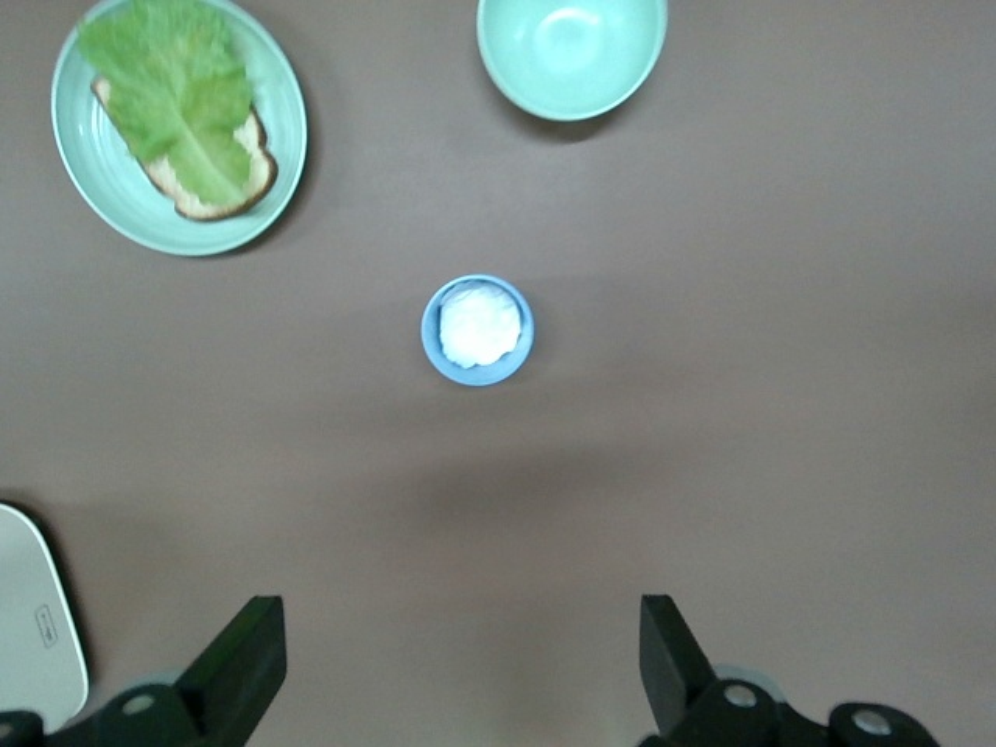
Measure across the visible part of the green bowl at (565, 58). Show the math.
Physical span ~ 12.6 cm
Edge pixels: (483, 60), (655, 60)
Span in the image = 655 - 483 = 172 px
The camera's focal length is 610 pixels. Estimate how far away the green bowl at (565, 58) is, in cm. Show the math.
Distance = focal length * physical span / span in the image = 610 * 12.6 / 172 = 44.7 cm
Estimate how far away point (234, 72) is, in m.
0.461
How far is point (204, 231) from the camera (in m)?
0.503
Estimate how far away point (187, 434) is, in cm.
54.8
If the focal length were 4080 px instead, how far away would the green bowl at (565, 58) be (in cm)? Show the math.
Distance = focal length * physical span / span in the image = 4080 * 12.6 / 172 = 298.9 cm
